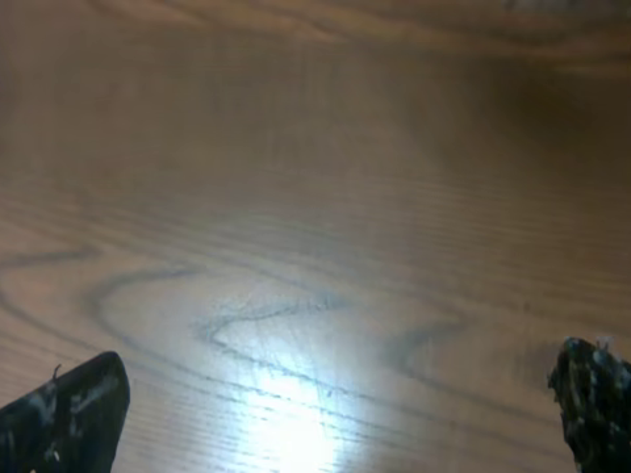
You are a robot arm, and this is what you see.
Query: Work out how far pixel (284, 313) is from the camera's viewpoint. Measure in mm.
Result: 311
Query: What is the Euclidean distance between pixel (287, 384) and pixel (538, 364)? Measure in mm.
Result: 176
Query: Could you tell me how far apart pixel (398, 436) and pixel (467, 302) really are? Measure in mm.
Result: 107
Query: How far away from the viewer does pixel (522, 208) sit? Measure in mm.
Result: 285
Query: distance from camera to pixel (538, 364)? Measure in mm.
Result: 285
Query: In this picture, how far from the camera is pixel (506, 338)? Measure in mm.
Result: 288
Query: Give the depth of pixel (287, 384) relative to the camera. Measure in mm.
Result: 312
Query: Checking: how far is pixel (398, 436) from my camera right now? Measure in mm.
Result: 300
